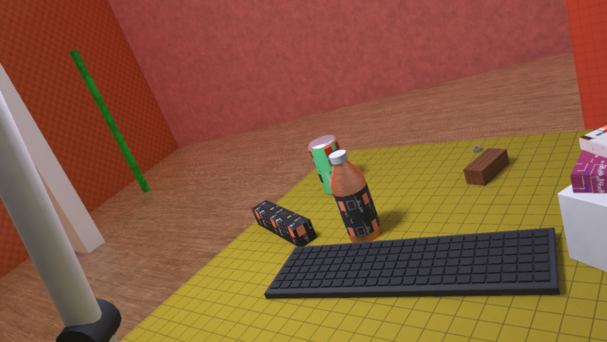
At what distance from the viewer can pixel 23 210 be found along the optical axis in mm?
603

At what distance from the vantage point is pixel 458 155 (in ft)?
3.37

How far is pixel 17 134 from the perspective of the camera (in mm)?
593

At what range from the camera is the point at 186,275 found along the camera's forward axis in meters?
2.45

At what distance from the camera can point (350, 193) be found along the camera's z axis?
80.2cm

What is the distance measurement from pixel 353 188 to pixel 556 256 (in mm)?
315

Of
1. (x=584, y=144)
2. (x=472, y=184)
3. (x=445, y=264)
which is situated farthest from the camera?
(x=472, y=184)

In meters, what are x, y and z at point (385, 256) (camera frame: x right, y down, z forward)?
(0.130, 0.135, 0.747)

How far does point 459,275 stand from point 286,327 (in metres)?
0.26

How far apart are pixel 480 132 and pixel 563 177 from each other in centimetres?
206.0

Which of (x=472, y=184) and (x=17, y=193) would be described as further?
(x=472, y=184)

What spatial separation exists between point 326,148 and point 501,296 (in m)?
0.51

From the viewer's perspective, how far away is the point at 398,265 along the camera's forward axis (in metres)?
0.71

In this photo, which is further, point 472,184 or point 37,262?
point 472,184

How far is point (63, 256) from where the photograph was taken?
0.64 metres

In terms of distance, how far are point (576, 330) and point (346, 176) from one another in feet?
1.30

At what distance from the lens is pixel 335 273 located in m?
0.75

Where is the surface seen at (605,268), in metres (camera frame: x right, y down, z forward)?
(0.369, 0.119, 0.580)

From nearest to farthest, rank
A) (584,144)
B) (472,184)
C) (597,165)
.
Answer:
(597,165)
(584,144)
(472,184)

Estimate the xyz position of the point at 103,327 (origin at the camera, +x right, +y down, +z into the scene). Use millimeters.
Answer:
(-290, 226, 687)

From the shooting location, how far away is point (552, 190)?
0.78 metres

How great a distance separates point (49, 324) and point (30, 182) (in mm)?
2287
